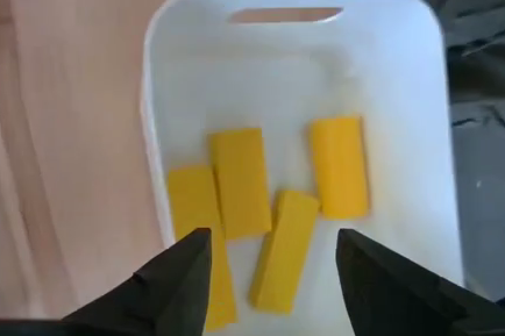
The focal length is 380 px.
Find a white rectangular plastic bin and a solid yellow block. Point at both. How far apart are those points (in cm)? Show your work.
White rectangular plastic bin: at (272, 74), depth: about 22.8 cm
Solid yellow block: at (338, 148), depth: about 22.9 cm
Offset in the image plane: about 5.9 cm
Depth offset = 22.9 - 22.8 = 0.1 cm
Straight-line distance = sqrt(offset in the image plane^2 + depth offset^2) = sqrt(5.9^2 + 0.1^2) = 5.9 cm
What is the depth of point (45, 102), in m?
0.196
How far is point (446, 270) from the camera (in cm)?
20.4
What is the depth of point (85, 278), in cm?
21.1
